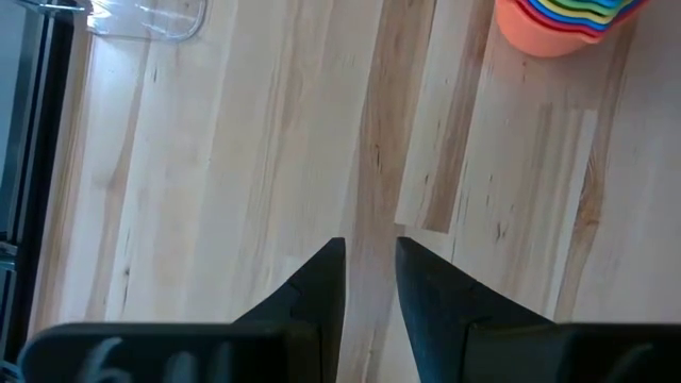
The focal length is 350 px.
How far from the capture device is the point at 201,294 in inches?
12.87

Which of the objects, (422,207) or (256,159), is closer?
(422,207)

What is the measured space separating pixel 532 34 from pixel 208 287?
33.7cm

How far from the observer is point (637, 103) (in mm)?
248

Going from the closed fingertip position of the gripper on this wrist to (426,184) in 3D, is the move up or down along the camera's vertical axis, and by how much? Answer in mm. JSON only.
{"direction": "up", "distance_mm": 27}

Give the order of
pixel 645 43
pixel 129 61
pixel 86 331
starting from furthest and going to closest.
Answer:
pixel 129 61
pixel 645 43
pixel 86 331

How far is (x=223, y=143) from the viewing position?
1.057 ft

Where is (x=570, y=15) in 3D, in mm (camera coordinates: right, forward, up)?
(136, 203, 107)

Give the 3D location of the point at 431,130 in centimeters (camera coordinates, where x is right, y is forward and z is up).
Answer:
(7.2, 28.1, 5.2)

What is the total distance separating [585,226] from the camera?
0.256 m

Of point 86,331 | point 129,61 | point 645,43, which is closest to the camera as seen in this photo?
point 86,331

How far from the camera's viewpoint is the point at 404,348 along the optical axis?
0.935 feet

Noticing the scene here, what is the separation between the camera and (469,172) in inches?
10.79

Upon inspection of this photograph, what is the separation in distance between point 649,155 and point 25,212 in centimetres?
56.6

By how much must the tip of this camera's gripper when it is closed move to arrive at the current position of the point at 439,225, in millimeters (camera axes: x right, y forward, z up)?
(68, 170, -6)

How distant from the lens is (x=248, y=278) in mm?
316

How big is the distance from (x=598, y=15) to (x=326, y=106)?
0.195 meters

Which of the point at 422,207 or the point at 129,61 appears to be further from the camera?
the point at 129,61

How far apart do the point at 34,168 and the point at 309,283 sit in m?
0.423

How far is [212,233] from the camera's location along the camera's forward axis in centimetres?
32.5

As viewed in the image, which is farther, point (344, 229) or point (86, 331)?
point (344, 229)

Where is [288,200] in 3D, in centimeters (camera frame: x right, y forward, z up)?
(-4.8, 30.8, -0.5)

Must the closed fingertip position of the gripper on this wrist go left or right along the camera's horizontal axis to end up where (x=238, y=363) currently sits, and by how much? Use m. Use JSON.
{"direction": "left", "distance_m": 0.021}

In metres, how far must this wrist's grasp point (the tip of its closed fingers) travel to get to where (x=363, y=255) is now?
0.186

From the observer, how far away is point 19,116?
0.352 meters

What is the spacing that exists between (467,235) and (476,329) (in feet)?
0.759

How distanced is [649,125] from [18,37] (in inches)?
22.83
